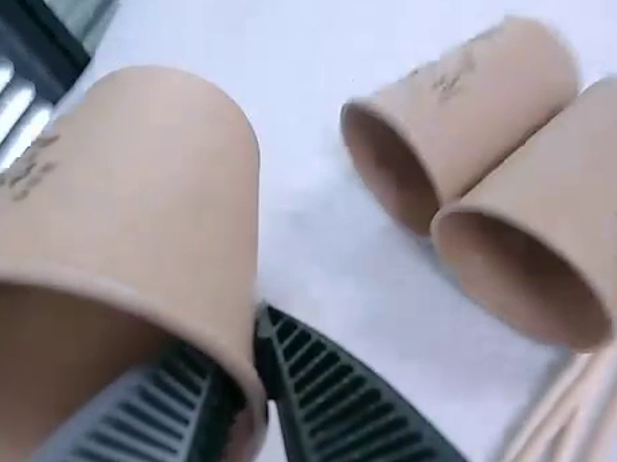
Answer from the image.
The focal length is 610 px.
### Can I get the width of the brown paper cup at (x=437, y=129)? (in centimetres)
about 4 centimetres

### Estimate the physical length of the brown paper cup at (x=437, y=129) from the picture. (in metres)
about 0.09 metres

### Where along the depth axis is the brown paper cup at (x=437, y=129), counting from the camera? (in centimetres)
about 20 centimetres

